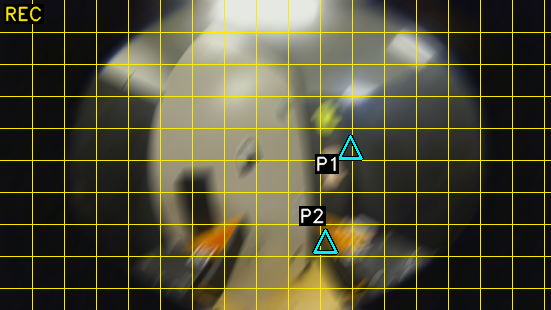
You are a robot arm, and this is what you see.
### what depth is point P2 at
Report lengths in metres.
Relative to the camera, point P2 sits at a depth of 0.095m.

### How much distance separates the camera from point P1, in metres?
Point P1 appears at a camera distance of 1.102m.

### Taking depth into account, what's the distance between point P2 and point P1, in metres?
The vector from point P2 to point P1 has a length of 1.179m.

